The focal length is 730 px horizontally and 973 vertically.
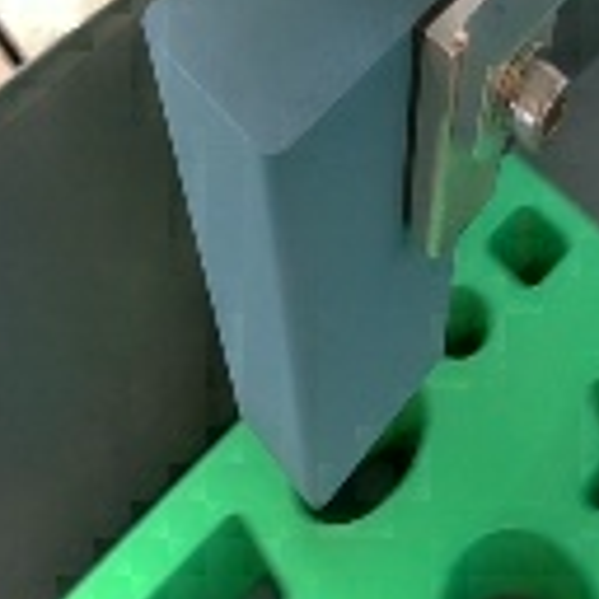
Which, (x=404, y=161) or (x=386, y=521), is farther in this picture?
(x=386, y=521)

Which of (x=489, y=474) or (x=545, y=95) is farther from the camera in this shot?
(x=489, y=474)

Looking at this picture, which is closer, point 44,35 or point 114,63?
point 114,63

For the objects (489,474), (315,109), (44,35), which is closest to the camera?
(315,109)

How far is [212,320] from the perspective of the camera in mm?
309

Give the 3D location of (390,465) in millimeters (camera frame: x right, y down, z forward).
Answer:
(39, 52, 306)

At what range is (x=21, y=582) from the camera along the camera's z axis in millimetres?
296

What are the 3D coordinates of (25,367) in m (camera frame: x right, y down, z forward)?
(-0.099, 0.018, 0.272)

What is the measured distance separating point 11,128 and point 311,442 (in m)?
0.15

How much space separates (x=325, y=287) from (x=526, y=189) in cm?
19.7

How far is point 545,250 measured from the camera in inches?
11.94

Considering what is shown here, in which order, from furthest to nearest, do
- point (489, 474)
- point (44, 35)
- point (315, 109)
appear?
point (44, 35) > point (489, 474) > point (315, 109)

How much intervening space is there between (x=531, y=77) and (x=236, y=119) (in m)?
0.04

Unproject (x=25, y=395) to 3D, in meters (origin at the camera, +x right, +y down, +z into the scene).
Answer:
(-0.100, 0.026, 0.275)

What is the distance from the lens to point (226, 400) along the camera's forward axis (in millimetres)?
324

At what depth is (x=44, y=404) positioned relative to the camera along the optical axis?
28.0 centimetres

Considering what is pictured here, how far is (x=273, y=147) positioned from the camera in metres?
0.10

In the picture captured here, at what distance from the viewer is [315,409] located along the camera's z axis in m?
0.15

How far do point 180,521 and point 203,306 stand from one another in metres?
0.07

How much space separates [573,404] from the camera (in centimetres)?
25.5

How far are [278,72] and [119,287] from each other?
0.19 metres

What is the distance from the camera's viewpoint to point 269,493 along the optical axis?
26.3cm

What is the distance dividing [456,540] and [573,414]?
2.15 inches
